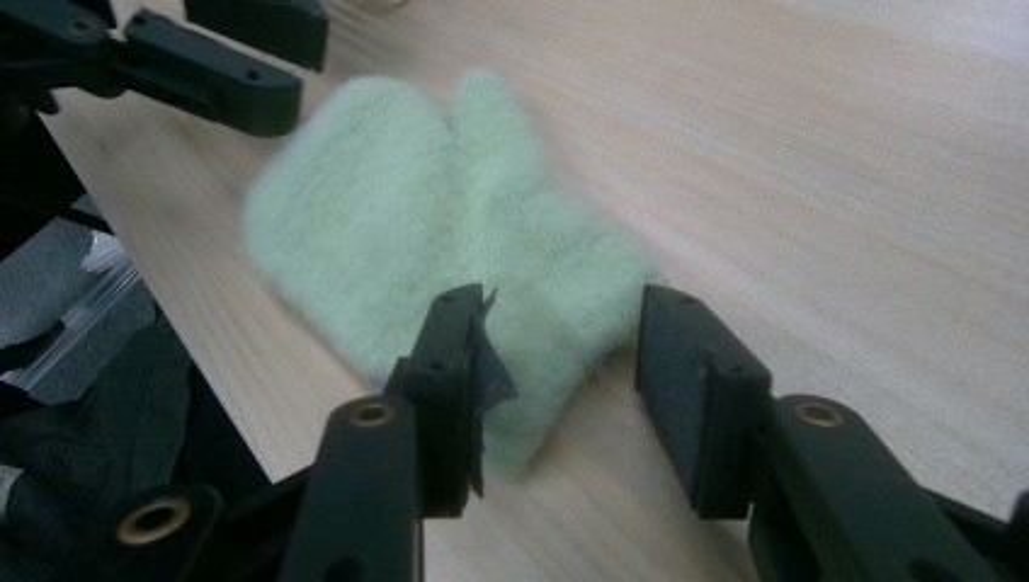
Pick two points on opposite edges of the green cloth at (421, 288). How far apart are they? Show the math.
Real size ≈ 6.3 cm
Opposite edges: (349, 361), (545, 165)
Apparent size = √((545 − 349)² + (361 − 165)²) = 277 px
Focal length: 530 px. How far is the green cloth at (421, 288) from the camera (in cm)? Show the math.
Depth = focal length × real size / apparent size = 530 × 6.3 / 277 = 12.1 cm
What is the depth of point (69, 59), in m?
0.13
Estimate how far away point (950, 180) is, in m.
0.12
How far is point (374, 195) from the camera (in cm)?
12.4
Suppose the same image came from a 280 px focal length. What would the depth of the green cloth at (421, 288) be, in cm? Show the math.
Depth = focal length × real size / apparent size = 280 × 6.3 / 277 = 6.4 cm
